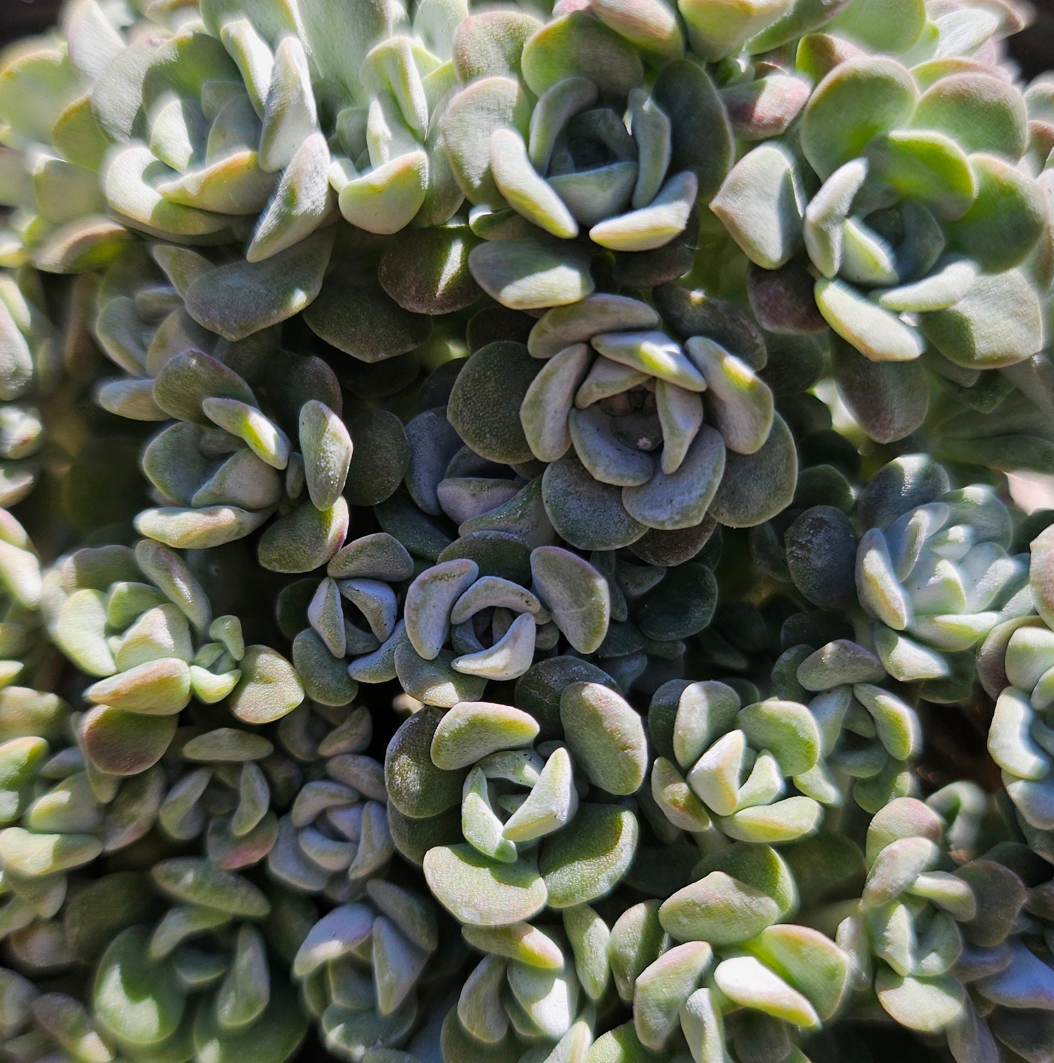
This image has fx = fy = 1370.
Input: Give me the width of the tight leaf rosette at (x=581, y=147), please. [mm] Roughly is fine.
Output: around 34 mm
